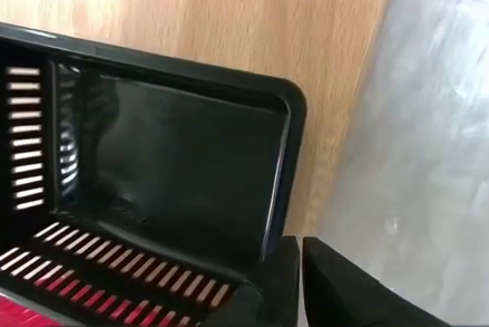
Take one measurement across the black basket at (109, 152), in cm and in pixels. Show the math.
Physical size: about 11.3 cm
Opposite edges: (55, 316), (109, 46)
Size in pixels = sqrt((109 - 55)^2 + (316 - 46)^2) = 275 px
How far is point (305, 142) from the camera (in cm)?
16.2
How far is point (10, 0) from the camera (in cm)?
19.7
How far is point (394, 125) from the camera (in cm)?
18.3
